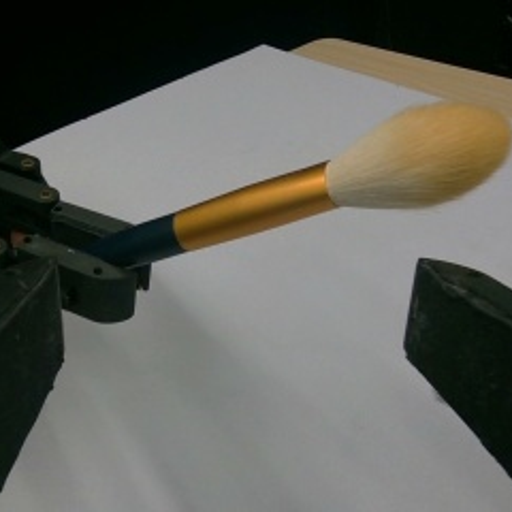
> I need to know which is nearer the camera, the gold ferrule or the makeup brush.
makeup brush
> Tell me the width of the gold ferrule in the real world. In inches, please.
0.4
